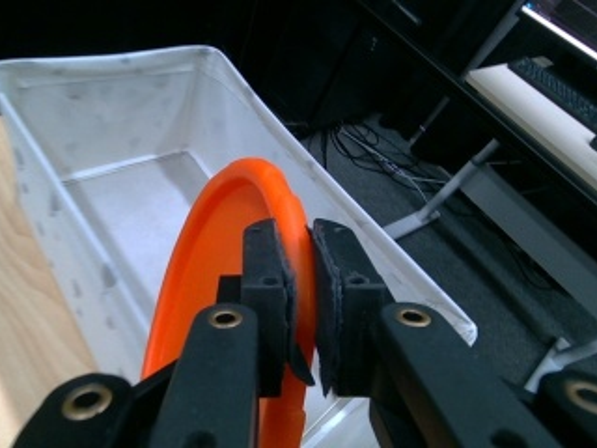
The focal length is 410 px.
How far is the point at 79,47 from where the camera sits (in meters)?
1.44

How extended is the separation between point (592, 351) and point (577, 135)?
0.93m

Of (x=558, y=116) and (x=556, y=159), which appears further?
(x=558, y=116)

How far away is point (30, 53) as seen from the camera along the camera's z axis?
1375 mm

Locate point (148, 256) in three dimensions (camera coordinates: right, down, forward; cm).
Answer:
(-19.9, 4.3, 52.1)

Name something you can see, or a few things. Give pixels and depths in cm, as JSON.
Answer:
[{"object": "orange disc", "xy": [228, 232], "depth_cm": 20.7}]

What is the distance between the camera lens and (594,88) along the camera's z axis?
1546 millimetres

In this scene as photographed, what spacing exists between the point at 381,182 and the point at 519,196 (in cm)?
65.7

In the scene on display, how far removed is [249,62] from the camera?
1.74m

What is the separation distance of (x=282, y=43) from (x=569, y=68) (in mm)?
1112

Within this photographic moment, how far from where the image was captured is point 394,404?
0.07 m

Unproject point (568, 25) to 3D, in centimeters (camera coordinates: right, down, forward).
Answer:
(99.2, -73.6, 158.6)

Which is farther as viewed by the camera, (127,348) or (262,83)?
(262,83)

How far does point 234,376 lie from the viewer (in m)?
0.06

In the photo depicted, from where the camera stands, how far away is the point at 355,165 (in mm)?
2171

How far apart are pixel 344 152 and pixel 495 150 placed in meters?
0.74

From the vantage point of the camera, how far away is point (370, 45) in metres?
1.76

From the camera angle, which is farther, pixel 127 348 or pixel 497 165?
pixel 497 165
